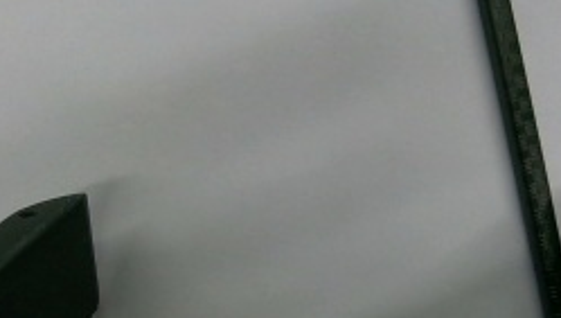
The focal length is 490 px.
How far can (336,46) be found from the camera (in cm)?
10.9

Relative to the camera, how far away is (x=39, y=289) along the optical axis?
0.070 m

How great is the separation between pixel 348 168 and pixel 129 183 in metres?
0.047

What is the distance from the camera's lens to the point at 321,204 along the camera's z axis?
104 mm

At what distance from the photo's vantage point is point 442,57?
0.108 m

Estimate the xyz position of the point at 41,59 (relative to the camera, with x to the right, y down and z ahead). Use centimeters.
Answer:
(-5.4, -2.2, 11.2)

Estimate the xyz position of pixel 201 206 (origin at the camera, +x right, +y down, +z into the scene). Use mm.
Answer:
(-17, 10, 105)

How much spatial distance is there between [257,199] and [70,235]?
39 millimetres

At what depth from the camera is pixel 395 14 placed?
0.360 ft

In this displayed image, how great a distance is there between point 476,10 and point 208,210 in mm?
74

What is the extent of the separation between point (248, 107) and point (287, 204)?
0.075 feet

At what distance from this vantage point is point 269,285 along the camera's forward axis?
0.333 ft

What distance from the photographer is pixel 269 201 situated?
10.4 cm

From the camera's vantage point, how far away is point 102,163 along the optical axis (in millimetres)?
108

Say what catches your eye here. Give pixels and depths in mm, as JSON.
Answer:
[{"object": "thin black chopstick", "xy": [519, 165], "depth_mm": 103}]
